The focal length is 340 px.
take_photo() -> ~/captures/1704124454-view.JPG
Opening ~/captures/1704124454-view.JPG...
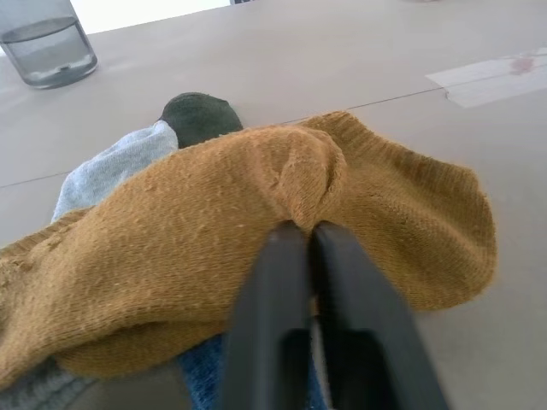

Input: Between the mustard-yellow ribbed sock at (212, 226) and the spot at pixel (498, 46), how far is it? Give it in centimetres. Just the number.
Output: 31.5
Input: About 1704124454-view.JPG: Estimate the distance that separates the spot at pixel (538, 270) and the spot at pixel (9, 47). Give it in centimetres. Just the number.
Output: 47.3
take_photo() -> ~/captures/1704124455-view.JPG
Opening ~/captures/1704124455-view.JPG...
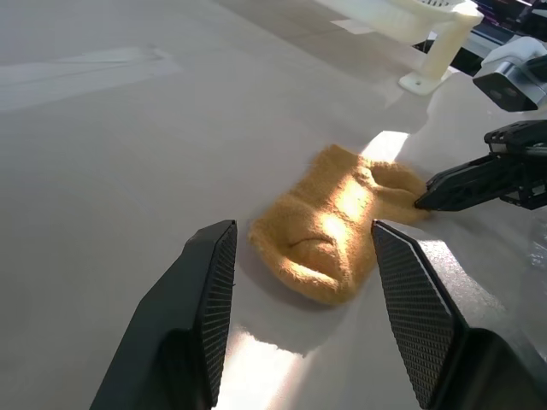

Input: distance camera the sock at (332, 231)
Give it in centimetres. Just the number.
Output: 19.9
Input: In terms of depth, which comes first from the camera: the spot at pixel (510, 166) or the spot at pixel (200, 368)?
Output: spot at pixel (200, 368)
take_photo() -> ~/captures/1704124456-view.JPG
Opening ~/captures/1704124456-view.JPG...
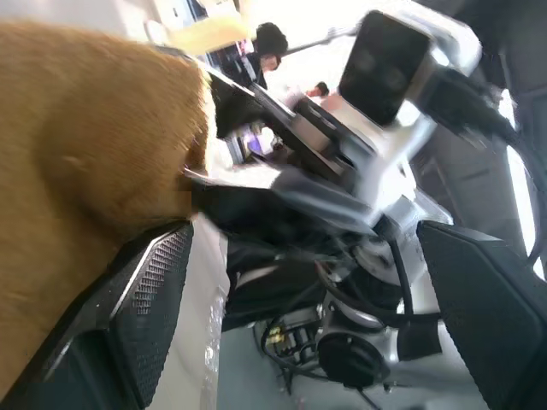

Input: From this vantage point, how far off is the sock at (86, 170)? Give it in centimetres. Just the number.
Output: 7.8
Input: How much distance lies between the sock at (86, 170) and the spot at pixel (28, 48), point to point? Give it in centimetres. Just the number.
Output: 2.8
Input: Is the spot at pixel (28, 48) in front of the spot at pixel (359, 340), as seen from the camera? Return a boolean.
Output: True
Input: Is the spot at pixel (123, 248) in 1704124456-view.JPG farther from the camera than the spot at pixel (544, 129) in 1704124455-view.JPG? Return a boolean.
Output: False
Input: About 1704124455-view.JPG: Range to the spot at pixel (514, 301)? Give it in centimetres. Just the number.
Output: 21.8
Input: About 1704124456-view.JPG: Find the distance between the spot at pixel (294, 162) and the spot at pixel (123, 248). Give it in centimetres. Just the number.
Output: 8.3
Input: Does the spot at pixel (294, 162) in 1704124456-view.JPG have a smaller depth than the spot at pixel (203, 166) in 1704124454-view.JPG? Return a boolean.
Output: False
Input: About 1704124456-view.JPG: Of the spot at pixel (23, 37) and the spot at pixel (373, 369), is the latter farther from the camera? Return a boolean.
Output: True
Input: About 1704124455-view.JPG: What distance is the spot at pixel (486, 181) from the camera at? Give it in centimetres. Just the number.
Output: 23.8
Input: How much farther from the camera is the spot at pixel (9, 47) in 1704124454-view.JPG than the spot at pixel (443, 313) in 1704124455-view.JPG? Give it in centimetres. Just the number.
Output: 27.9
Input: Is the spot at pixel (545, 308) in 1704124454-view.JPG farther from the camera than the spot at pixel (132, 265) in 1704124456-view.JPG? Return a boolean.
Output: True
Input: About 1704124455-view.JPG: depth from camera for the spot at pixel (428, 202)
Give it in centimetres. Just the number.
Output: 25.3
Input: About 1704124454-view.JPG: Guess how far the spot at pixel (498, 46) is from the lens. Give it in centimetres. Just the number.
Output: 28.5
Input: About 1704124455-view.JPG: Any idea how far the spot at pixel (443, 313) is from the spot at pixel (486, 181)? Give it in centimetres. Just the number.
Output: 21.5
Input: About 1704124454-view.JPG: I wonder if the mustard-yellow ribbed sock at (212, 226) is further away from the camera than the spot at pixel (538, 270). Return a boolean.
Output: False
